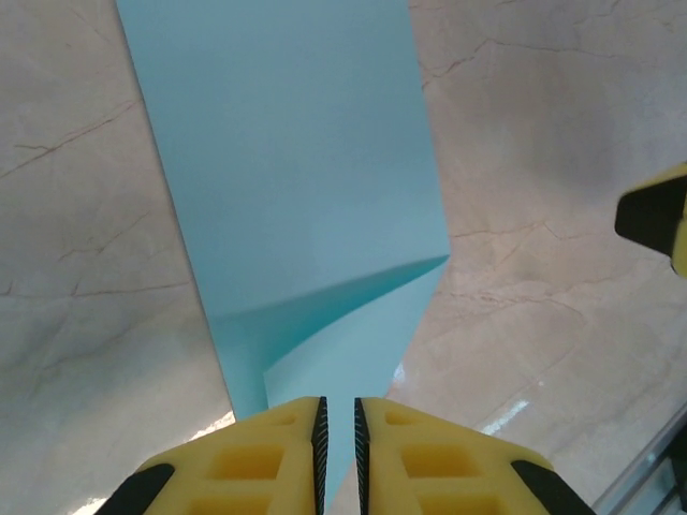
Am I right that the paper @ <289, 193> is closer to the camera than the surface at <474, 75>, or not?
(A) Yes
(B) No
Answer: (A)
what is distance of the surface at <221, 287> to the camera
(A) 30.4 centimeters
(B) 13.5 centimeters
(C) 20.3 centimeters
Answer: (B)
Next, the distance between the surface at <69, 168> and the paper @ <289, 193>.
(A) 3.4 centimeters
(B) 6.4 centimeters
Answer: (B)
